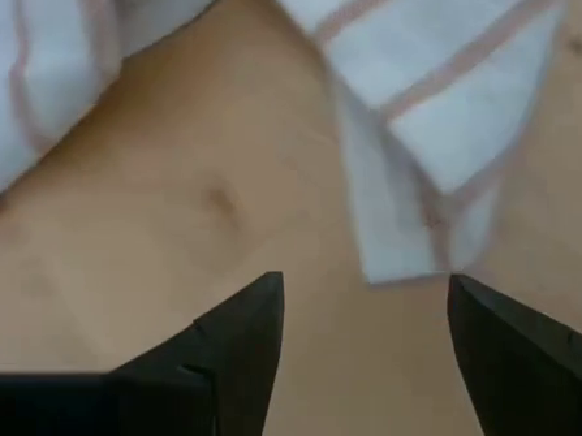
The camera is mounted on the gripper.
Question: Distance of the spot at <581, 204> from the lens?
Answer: Around 12.4 cm.

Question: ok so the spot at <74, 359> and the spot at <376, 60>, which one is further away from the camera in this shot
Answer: The spot at <74, 359>.

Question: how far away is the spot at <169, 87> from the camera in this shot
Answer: Around 16.9 cm.

